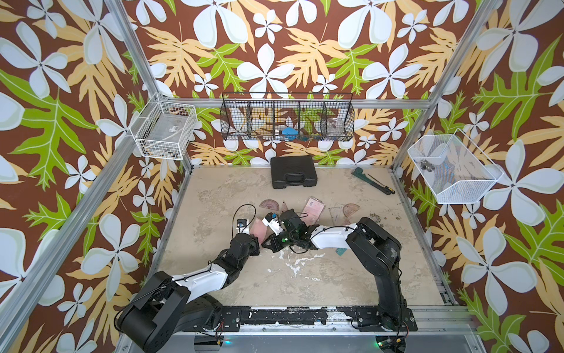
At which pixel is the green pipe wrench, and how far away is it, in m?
(357, 171), 1.195 m
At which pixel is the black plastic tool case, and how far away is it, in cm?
(285, 170), 117.1 cm
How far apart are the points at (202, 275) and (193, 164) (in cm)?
85.9
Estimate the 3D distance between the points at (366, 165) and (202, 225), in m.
0.967
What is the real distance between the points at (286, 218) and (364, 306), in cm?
43.5
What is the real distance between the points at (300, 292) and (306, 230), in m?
0.255
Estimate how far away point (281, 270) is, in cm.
87.0
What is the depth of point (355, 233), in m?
0.570
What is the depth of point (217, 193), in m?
1.112
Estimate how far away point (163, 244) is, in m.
0.987
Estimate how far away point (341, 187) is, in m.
1.141
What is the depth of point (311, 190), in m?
1.131
